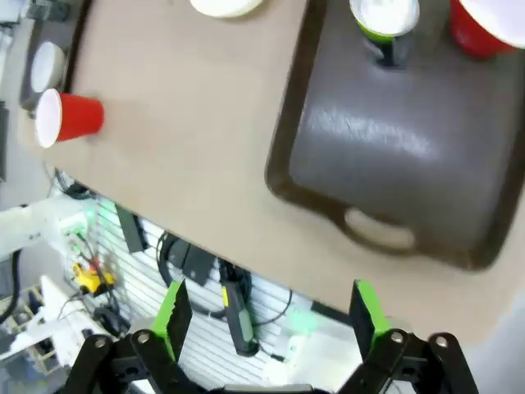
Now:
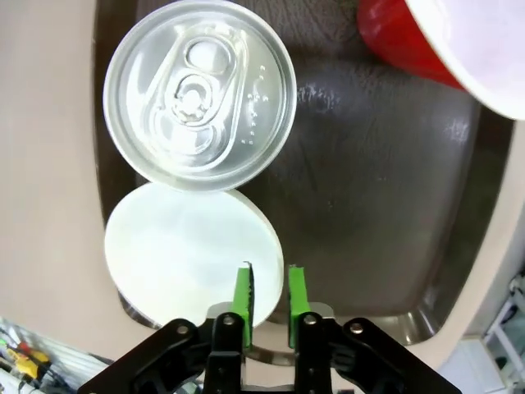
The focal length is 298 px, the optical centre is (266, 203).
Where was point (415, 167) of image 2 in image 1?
[481, 119]
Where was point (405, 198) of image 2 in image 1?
[475, 139]
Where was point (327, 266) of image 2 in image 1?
[419, 178]
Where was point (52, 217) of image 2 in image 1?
[228, 107]
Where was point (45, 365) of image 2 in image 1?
[108, 285]
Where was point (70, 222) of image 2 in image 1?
[243, 113]
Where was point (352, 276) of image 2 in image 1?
[435, 192]
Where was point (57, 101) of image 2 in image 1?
[265, 33]
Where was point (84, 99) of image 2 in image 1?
[286, 37]
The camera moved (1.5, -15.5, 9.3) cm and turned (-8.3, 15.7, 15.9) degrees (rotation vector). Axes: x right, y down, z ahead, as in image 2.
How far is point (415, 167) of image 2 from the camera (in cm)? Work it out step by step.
Match in image 1: (481, 119)
Lens distortion: too large to triangulate
Depth ≈ 19.1 cm
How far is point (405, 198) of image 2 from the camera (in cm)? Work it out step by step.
Match in image 1: (475, 139)
Lens distortion: too large to triangulate
Depth ≈ 20.1 cm
